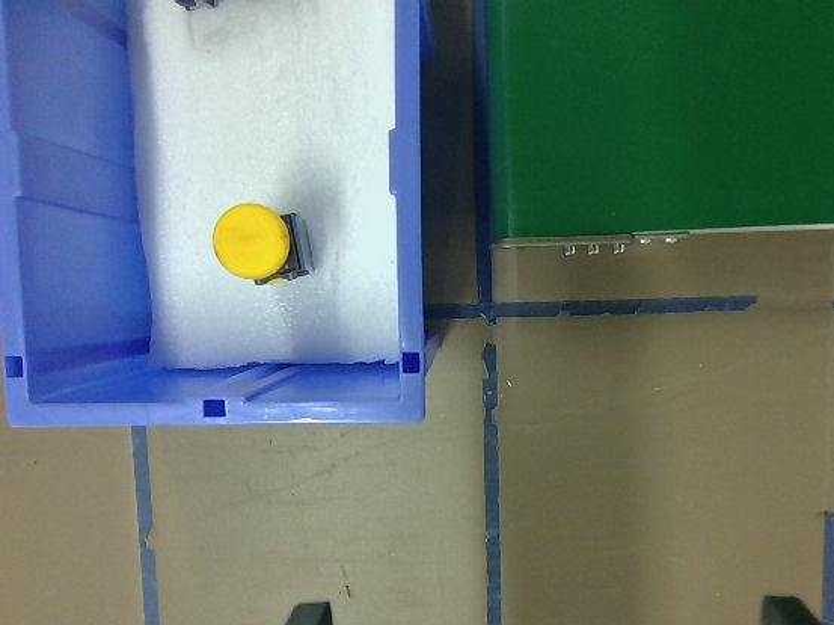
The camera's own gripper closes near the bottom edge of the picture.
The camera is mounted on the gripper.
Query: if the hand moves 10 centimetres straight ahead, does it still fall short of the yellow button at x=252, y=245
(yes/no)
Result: yes
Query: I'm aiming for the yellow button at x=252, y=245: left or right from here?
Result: left
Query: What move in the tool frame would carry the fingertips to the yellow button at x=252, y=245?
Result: left 13.5 centimetres, up 9.6 centimetres and forward 21.3 centimetres
